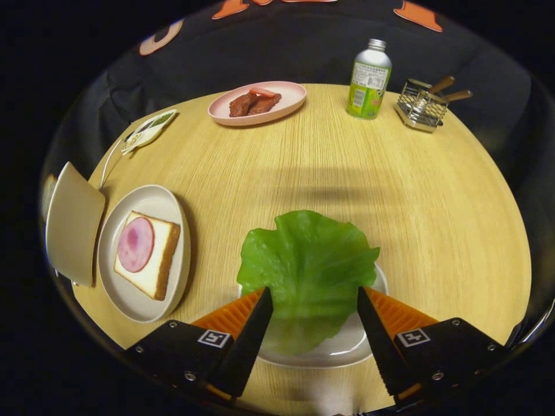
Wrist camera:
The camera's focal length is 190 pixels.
range to the surface at 432,327 ... 4.9 centimetres
the small white plate at 346,346 z-depth ... 12.3 centimetres
farther target (the green lettuce leaf at 305,266, the green-labelled bottle at 368,81) ... the green-labelled bottle
